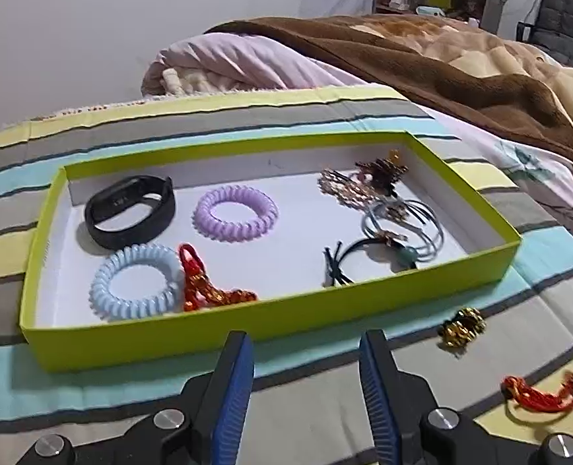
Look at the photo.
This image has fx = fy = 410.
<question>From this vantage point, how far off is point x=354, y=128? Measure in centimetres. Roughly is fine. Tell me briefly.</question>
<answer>The camera is separated from point x=354, y=128 by 40 cm.</answer>
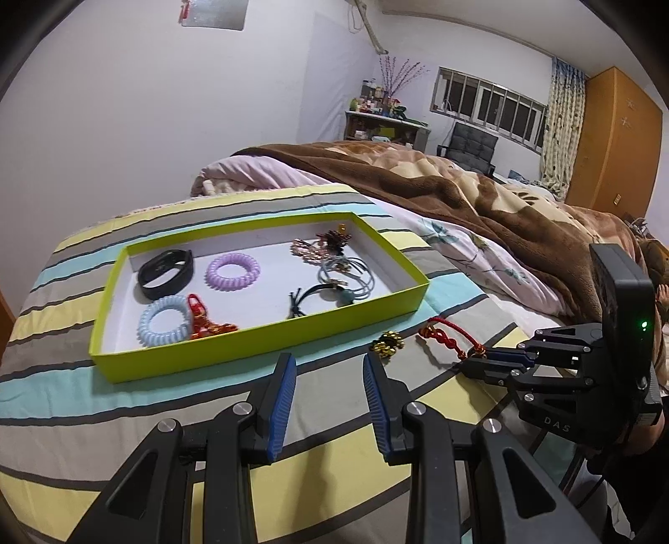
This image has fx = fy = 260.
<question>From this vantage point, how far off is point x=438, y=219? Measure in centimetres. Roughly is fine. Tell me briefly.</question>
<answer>The camera is separated from point x=438, y=219 by 56 cm.</answer>
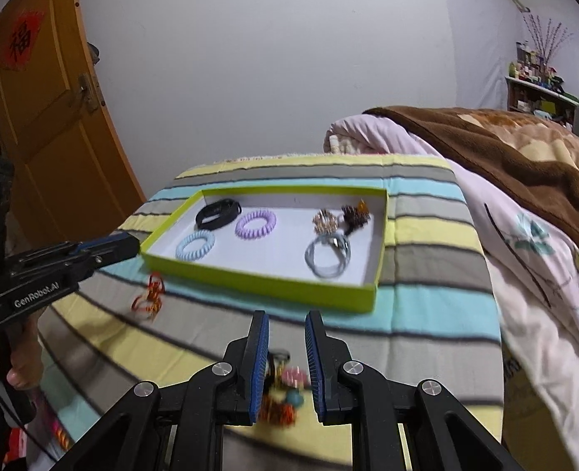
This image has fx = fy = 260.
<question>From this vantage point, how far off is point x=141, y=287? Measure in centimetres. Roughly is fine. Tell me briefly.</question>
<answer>The camera is separated from point x=141, y=287 by 28 cm.</answer>
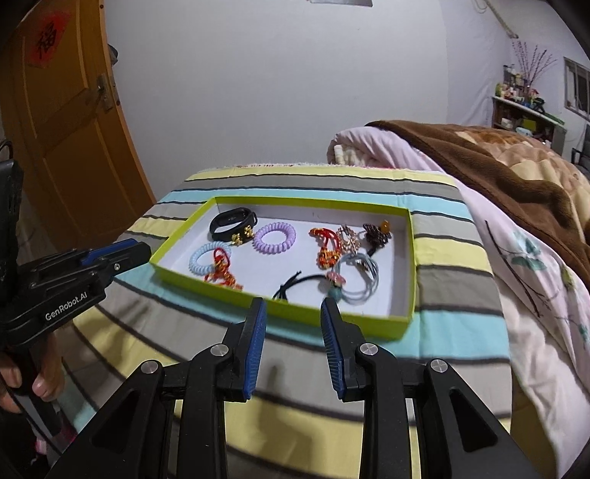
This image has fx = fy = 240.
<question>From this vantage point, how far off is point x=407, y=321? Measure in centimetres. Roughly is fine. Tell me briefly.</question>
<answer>The camera is separated from point x=407, y=321 by 15 cm.</answer>
